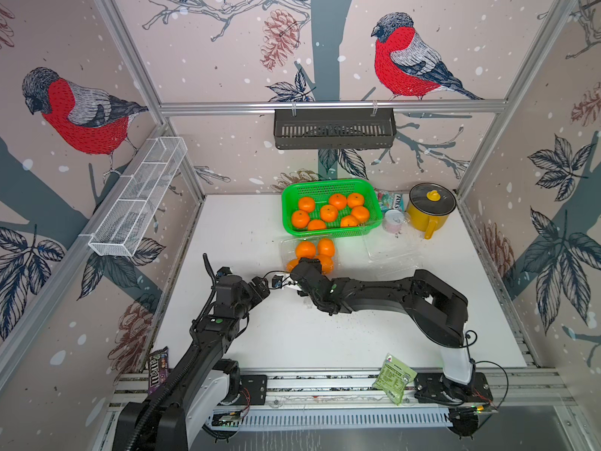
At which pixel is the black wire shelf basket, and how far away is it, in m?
(297, 129), 1.078 m
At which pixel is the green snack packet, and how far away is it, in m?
(390, 200), 1.160 m
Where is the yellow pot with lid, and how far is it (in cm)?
(430, 204), 102.6 cm
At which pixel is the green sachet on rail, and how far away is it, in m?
(391, 380), 0.754 m
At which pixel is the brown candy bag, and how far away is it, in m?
(159, 360), 0.787 m
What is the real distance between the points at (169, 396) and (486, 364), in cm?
69.7
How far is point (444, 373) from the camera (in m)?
0.641
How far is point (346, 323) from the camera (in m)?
0.868
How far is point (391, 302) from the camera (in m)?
0.538
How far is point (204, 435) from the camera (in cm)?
68.6
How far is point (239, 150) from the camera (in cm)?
111.3
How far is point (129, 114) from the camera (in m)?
0.833
